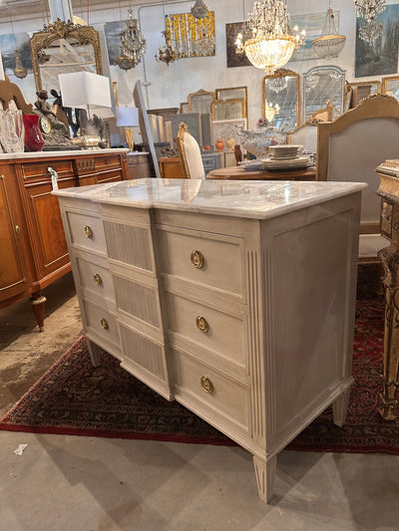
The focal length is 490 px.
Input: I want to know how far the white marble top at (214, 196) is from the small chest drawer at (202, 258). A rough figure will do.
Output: roughly 0.3 meters
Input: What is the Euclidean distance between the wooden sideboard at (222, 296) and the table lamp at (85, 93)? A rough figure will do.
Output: Close to 3.0 meters.
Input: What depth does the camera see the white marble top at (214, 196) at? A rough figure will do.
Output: 2.1 meters or so.
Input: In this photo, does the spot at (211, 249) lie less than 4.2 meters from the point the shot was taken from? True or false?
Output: true
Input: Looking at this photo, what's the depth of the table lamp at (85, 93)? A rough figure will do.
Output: I'd estimate 4.2 meters.
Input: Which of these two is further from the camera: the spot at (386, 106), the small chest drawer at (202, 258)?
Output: The spot at (386, 106).
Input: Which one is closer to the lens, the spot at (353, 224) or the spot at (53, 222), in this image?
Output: The spot at (353, 224), it seems.
